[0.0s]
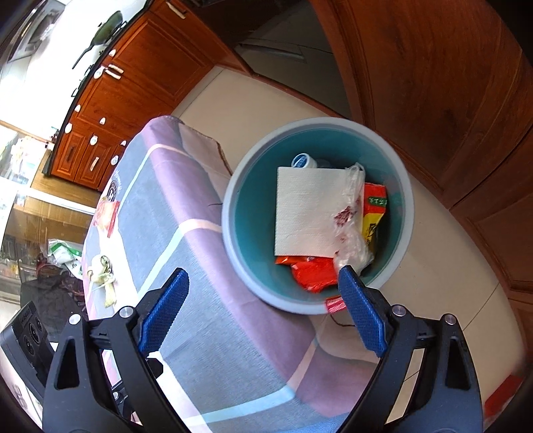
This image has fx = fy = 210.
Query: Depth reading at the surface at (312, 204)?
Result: Around 285mm.
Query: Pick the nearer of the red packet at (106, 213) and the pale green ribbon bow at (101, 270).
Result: The pale green ribbon bow.
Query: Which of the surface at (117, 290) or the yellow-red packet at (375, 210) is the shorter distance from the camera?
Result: the yellow-red packet at (375, 210)
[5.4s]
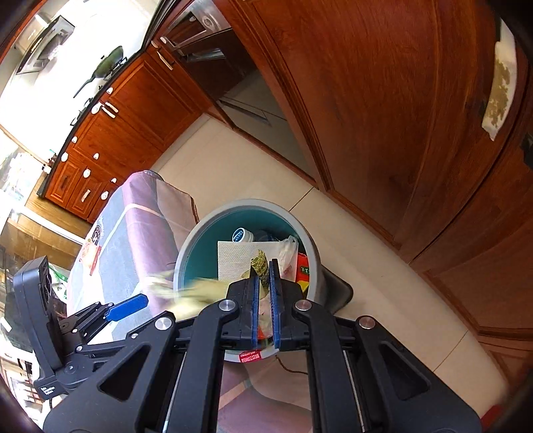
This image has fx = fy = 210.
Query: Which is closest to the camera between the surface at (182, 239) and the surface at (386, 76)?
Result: Going with the surface at (386, 76).
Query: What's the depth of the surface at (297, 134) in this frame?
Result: It's 428mm away.
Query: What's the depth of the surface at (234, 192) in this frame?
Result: Depth: 939mm.
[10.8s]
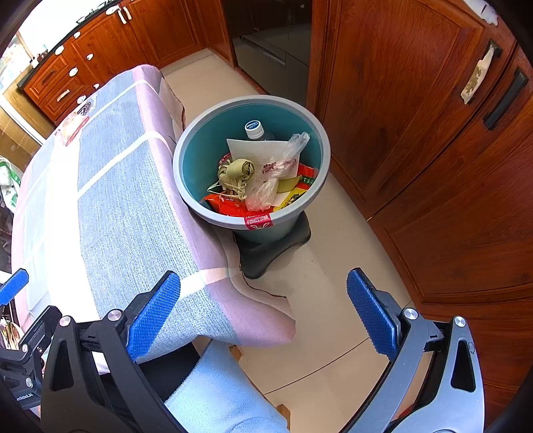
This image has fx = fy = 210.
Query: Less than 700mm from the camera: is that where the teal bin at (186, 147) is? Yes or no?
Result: Yes.
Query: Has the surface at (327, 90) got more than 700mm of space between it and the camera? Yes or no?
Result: No.
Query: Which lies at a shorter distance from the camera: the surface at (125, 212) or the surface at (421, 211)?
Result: It looks like the surface at (125, 212) is nearer.
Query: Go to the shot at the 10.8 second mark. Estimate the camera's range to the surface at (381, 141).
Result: Somewhere near 366mm.
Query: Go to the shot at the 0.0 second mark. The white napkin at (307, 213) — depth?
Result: Its depth is about 288mm.
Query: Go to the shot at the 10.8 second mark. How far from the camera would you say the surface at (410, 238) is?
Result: It's about 414mm away.
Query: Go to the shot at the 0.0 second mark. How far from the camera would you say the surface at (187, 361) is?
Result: 190mm, roughly.
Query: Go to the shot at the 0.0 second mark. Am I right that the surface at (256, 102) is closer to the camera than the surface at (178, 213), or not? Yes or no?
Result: No.
